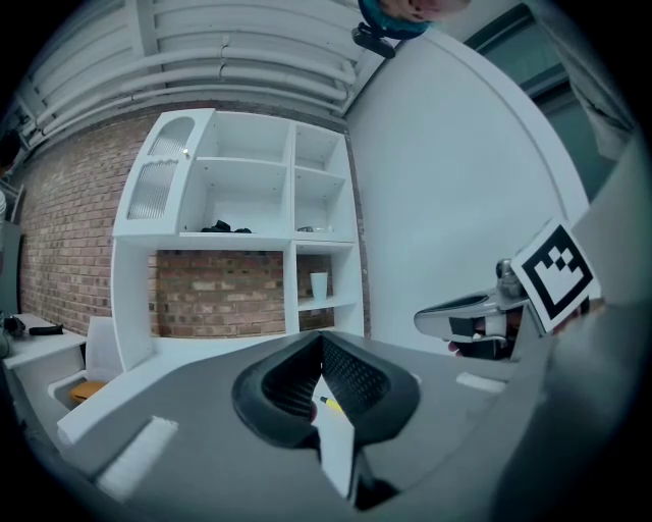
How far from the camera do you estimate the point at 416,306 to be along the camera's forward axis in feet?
2.506

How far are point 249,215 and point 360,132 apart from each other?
119.7 cm

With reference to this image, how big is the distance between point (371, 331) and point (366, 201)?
0.993 metres

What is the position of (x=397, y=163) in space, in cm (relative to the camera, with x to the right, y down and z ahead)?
(45.4, -60.3, 83.3)

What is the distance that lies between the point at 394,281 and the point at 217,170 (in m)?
1.111

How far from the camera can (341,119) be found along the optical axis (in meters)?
1.269

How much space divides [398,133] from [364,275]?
1026 millimetres

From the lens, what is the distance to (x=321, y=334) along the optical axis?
100mm

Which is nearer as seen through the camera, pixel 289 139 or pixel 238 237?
pixel 238 237

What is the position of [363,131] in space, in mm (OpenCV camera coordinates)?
(318, -1099, 1080)

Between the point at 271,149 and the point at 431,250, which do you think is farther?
the point at 271,149

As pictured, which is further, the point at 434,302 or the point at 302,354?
the point at 434,302

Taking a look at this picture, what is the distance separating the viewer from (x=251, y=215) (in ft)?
2.435

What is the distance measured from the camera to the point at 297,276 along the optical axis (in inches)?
34.02

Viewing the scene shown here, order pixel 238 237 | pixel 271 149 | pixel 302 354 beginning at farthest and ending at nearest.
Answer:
pixel 271 149 → pixel 238 237 → pixel 302 354

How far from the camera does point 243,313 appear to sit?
72.6 cm

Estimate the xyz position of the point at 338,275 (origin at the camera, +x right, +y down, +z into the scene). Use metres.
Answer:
(0.067, 0.092, 0.808)

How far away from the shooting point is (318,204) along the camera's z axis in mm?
910

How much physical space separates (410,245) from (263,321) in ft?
3.000

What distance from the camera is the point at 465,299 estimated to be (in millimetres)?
159

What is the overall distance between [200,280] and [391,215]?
45.64 inches

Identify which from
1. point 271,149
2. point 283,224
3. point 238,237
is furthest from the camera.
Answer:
point 271,149

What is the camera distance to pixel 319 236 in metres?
0.610
